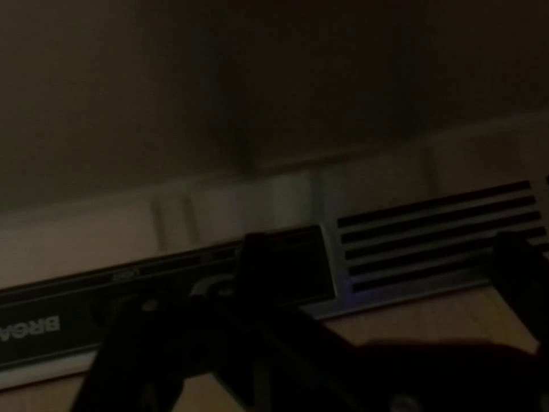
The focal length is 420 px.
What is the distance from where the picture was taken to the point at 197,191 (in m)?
0.172

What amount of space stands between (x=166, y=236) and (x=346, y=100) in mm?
87

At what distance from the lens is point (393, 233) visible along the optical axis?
0.165 meters

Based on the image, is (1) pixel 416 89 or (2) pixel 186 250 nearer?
(1) pixel 416 89

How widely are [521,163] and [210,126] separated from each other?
0.126m

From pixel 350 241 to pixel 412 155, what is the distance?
0.145 ft

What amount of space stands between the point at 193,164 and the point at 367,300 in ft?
0.281

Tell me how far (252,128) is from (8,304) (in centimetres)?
11.6

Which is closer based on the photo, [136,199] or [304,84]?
[304,84]

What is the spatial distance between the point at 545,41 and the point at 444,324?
0.354 feet

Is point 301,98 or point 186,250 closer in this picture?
point 301,98

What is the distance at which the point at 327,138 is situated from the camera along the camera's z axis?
0.535 feet

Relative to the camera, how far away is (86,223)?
6.77 inches

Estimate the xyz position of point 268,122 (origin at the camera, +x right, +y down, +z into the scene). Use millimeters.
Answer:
(-2, -29, 149)

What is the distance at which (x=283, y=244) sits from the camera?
167 millimetres

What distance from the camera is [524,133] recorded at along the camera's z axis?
16.8cm

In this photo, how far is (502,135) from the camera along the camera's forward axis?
0.169 meters

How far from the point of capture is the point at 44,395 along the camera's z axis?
16.5 cm

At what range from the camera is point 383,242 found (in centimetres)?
16.5

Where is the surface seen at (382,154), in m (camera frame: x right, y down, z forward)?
(0.045, -0.021, 0.170)

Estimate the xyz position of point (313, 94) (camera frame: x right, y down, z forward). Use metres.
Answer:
(0.013, -0.038, 0.140)
